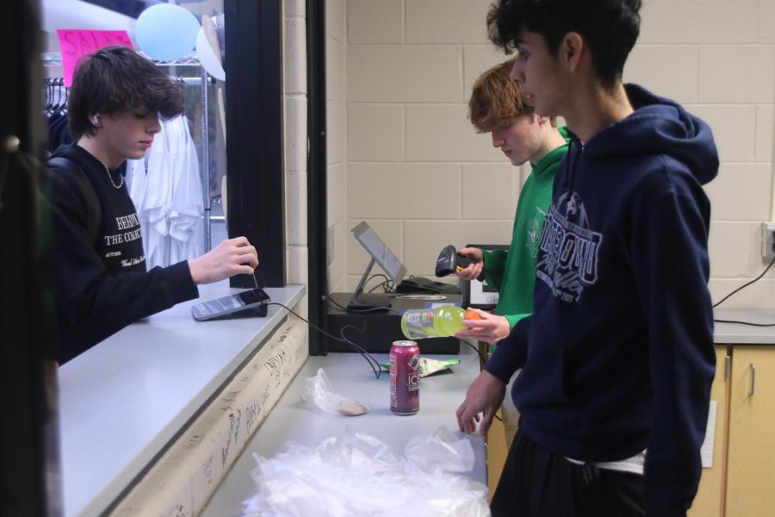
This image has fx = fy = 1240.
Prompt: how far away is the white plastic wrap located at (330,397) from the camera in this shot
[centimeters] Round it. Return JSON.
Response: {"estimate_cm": 278}

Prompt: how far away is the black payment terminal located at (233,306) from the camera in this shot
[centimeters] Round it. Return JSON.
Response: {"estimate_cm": 279}

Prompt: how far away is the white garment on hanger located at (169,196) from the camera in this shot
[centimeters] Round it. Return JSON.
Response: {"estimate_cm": 452}

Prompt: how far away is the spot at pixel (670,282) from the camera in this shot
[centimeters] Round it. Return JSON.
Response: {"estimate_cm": 195}

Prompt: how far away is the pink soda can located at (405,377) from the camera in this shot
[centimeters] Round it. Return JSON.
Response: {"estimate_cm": 269}

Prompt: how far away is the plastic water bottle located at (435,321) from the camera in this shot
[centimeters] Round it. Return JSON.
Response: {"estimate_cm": 286}

